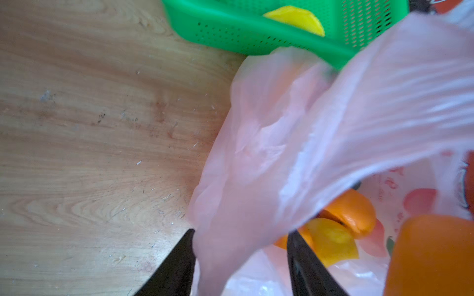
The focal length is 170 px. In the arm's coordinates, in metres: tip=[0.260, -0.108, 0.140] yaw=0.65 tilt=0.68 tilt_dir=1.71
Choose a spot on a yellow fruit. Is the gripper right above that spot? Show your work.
Yellow fruit: pixel (331, 243)
Going straight down, the gripper lands at: (201, 196)
Error right in the image ≈ 0.151 m
Error up in the image ≈ -0.054 m
Image right, in the arm's axes = (cos(yaw), sin(yaw)) = (cos(0.65), sin(0.65)) = (0.796, 0.605)
Image up, in the arm's axes = (-sin(yaw), cos(yaw)) = (-0.605, 0.796)
Move = error right × image right + error up × image up = 0.151 × (0.796, 0.605) + (-0.054) × (-0.605, 0.796) = (0.153, 0.048) m
New position = tip + move = (0.260, -0.108) + (0.153, 0.048) = (0.413, -0.060) m
Distance to move = √(0.153² + 0.048²) = 0.160 m
Lined up (within 0.02 m)? 0.160 ≥ 0.02, so no
